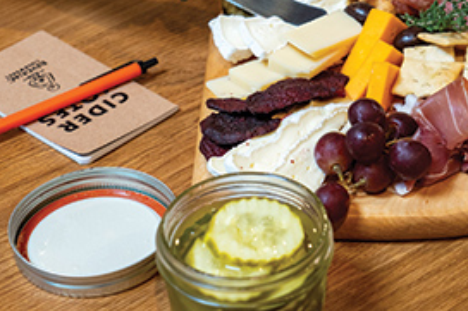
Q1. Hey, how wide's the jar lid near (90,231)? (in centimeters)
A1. 9.0 cm

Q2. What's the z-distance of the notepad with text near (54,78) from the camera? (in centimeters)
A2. 91.8 cm

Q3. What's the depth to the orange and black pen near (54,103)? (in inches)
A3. 34.9 in

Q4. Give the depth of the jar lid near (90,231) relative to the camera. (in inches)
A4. 31.8 in

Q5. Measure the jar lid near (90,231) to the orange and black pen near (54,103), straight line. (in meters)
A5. 0.106 m

